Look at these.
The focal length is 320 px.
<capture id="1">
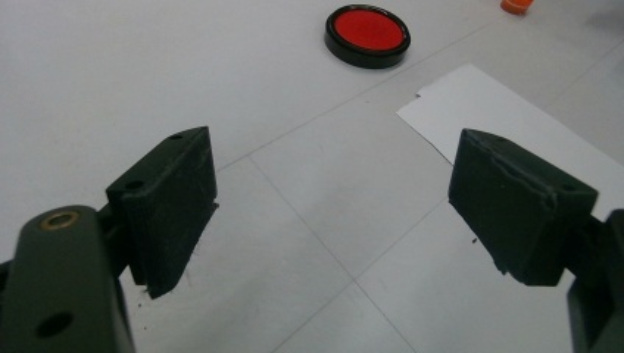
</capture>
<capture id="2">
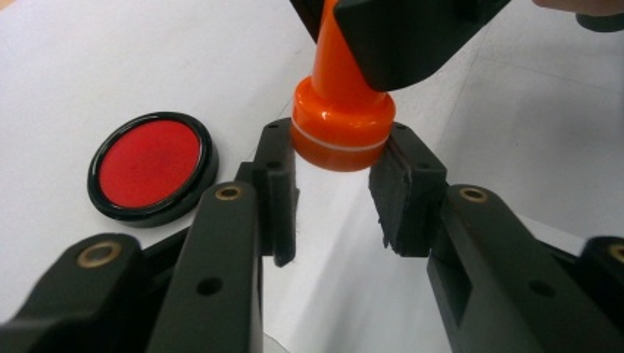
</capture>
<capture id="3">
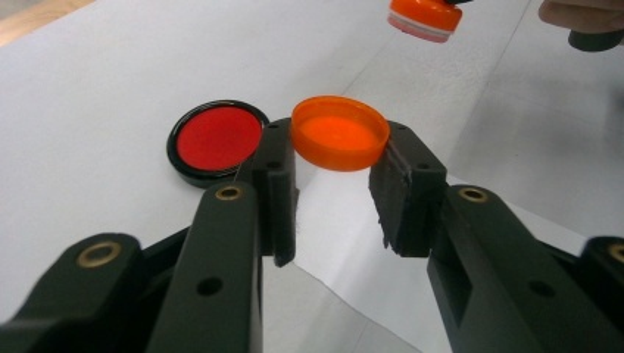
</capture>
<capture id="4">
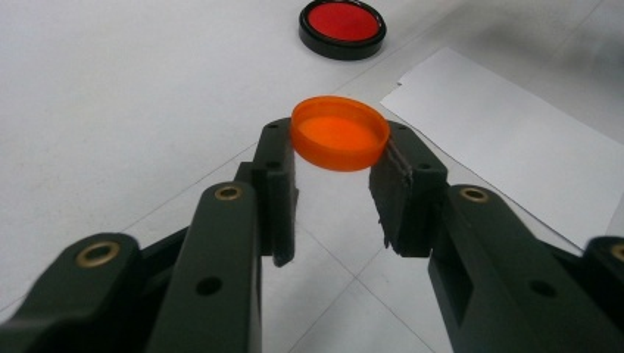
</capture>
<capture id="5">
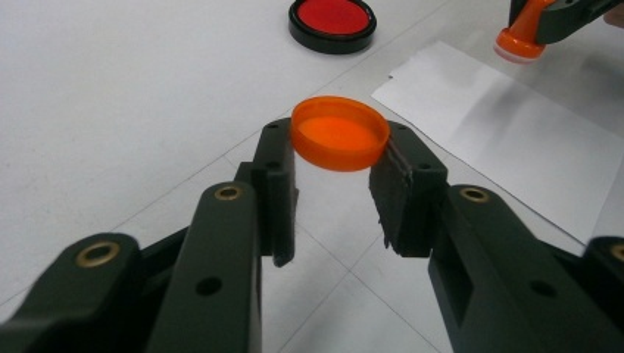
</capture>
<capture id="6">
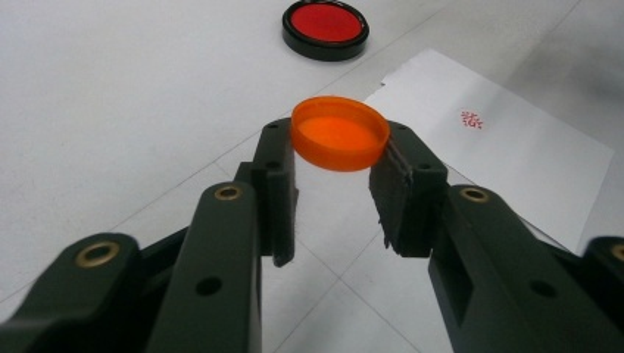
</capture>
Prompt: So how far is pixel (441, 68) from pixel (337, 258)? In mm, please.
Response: ~184mm

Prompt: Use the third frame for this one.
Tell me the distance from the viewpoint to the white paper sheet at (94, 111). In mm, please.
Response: ~241mm

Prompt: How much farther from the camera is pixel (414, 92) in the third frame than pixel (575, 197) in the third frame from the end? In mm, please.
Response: 60mm

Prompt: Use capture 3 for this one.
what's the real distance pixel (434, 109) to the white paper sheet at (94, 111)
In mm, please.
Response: ~257mm

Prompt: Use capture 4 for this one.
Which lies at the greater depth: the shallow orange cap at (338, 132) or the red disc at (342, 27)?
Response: The red disc

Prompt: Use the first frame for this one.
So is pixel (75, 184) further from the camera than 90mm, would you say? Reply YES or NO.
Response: YES

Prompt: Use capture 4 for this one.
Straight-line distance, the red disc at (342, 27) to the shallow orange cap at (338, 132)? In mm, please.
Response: ~162mm

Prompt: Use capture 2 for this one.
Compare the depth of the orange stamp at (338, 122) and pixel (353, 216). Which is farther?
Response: Pixel (353, 216)

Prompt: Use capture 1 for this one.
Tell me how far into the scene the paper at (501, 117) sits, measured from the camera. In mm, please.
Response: ~231mm

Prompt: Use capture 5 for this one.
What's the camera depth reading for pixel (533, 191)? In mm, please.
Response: ~183mm

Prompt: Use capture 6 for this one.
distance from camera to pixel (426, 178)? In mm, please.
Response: ~79mm

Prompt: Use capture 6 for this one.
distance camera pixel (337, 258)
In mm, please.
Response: ~152mm

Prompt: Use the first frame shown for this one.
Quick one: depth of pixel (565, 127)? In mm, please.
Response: ~234mm

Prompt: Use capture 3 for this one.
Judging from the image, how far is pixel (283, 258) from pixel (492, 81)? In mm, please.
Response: ~247mm

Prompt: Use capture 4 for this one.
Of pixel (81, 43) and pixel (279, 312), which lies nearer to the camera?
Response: Pixel (279, 312)

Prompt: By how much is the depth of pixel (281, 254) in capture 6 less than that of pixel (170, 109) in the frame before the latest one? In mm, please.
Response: 105mm

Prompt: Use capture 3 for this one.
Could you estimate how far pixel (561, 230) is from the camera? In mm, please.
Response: ~180mm

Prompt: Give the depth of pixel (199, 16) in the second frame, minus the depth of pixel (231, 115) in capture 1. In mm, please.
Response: 51mm

